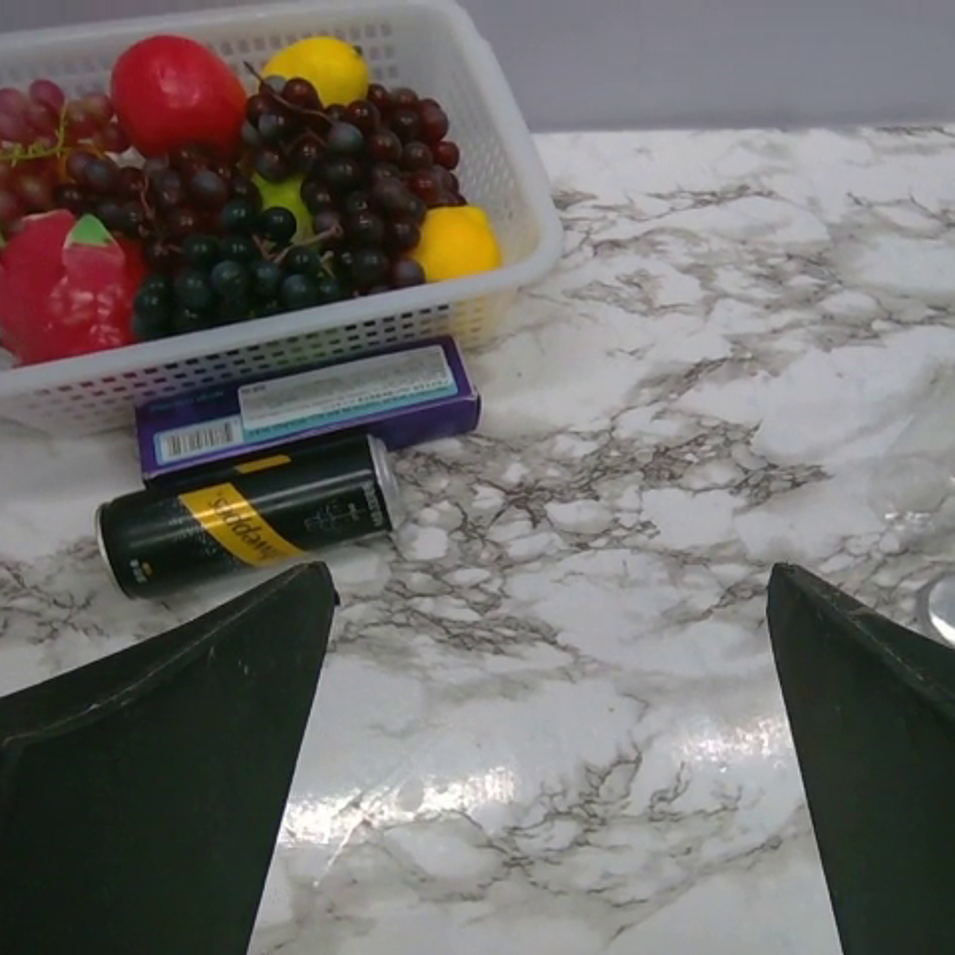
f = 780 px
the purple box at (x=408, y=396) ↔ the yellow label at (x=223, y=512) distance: 11.9 cm
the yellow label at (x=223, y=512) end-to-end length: 5.2 cm
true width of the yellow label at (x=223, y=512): 2.4 cm
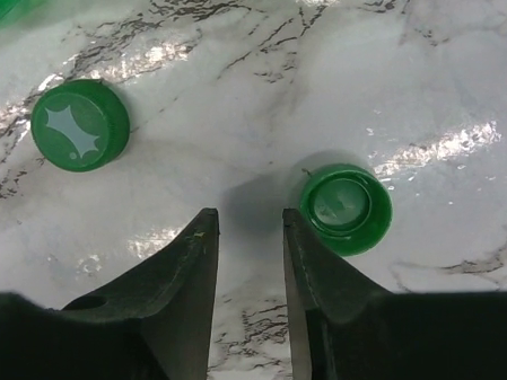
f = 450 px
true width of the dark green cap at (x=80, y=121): 3.0 cm
